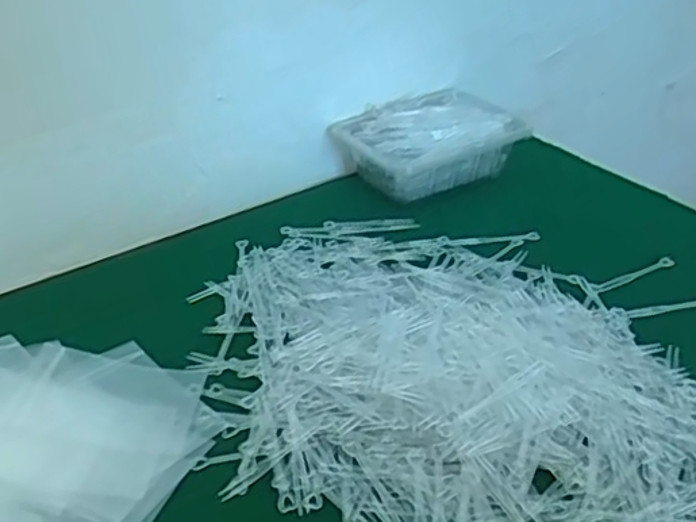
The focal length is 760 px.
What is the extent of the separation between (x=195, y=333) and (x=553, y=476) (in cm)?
28.9

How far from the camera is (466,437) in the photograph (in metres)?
0.47

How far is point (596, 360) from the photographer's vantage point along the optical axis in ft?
1.75

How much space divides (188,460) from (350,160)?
39.0 centimetres

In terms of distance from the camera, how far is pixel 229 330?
23.40 inches

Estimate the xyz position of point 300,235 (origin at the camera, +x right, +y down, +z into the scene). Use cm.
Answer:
(-4.4, -2.3, 70.7)

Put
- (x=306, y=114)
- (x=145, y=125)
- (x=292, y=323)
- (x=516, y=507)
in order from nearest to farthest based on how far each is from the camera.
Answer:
(x=516, y=507)
(x=292, y=323)
(x=145, y=125)
(x=306, y=114)

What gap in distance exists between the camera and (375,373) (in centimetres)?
51.5

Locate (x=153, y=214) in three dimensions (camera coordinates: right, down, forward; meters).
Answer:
(-0.182, -0.044, 0.711)

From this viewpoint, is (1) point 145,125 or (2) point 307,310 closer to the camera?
(2) point 307,310

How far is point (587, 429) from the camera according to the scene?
488 millimetres

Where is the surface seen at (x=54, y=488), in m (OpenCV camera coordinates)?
(-0.180, 0.140, 0.467)

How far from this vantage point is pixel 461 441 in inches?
18.58

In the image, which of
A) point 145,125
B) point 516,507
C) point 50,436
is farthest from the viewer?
point 145,125

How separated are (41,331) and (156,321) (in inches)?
4.13

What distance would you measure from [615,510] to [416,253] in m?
0.29

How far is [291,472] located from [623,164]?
41.88 inches

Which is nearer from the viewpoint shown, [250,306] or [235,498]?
[235,498]

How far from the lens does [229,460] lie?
1.618 ft

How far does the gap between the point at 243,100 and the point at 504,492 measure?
1.486ft

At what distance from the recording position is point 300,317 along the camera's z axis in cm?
59.0

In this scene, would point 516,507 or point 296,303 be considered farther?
point 296,303

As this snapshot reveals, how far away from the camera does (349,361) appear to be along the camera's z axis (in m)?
0.53
